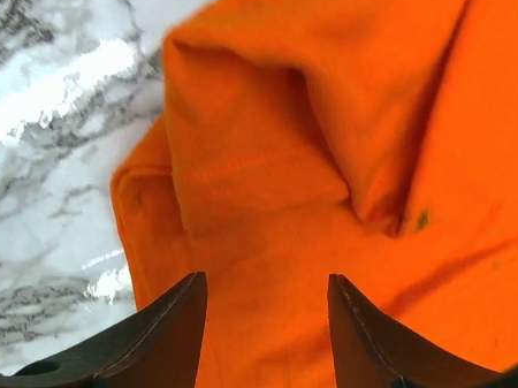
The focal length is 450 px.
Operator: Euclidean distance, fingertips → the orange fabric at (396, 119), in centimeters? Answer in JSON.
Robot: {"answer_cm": 7.2}
